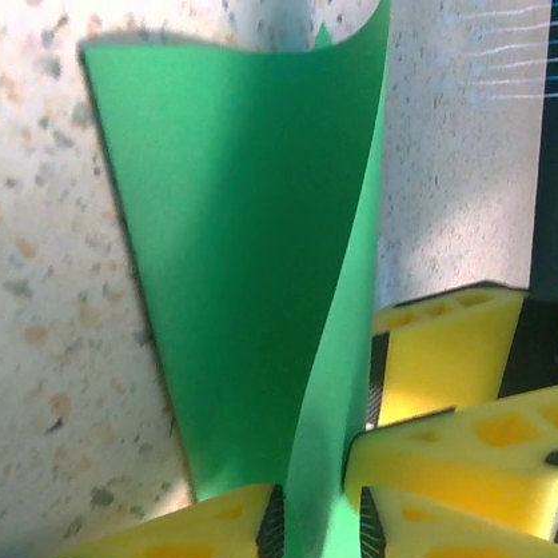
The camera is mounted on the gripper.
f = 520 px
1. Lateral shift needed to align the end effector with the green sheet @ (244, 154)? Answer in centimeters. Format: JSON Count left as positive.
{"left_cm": 1.5}
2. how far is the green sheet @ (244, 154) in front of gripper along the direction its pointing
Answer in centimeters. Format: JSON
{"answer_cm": 3.2}
